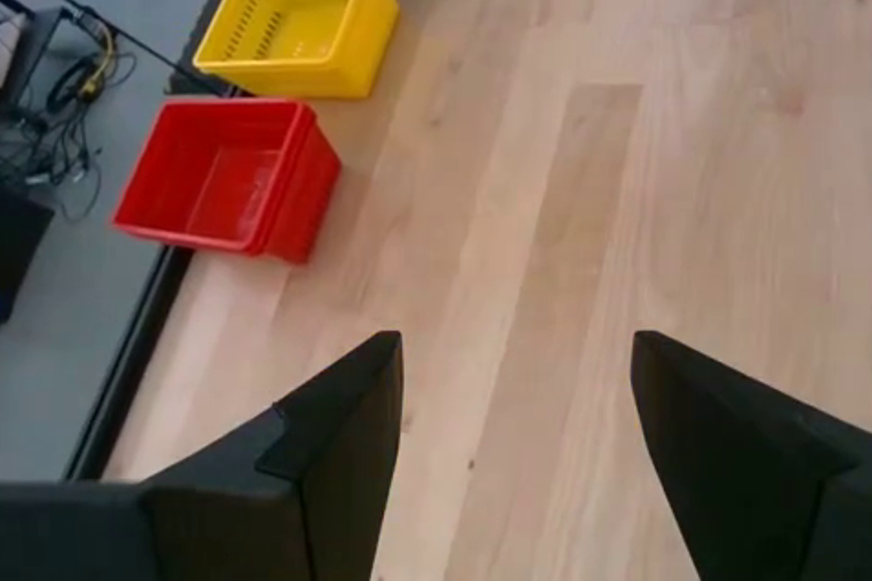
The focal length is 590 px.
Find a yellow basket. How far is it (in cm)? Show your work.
Location: (302, 22)
Edge pixels: (214, 15), (393, 20)
Apparent size = √((393 - 214)² + (20 - 15)²) = 179 px
Actual size ≈ 15.6 cm
Depth = focal length × actual size / apparent size = 590 × 15.6 / 179 = 51.4 cm
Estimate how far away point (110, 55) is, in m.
2.50
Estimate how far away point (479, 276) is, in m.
0.38
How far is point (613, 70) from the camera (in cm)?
39.6
